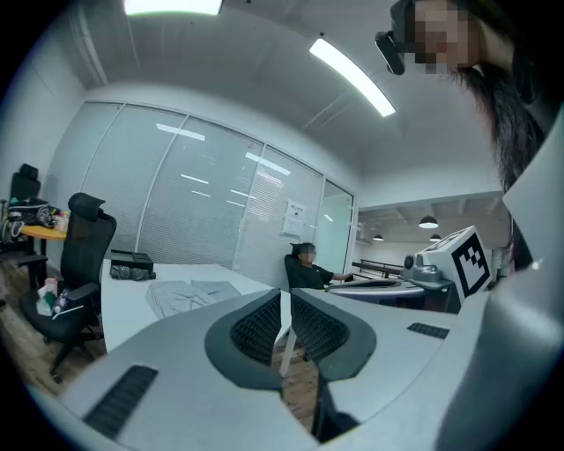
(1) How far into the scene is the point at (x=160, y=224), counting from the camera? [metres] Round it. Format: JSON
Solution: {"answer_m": 1.10}
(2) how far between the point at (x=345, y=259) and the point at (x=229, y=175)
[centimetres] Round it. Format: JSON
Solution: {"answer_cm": 247}
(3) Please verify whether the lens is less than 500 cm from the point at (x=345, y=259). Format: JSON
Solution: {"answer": true}
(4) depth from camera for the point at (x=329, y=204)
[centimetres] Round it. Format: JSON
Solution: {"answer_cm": 227}
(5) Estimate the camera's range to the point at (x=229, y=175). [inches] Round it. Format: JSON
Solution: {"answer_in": 57}
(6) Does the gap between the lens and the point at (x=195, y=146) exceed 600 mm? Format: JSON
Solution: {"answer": true}
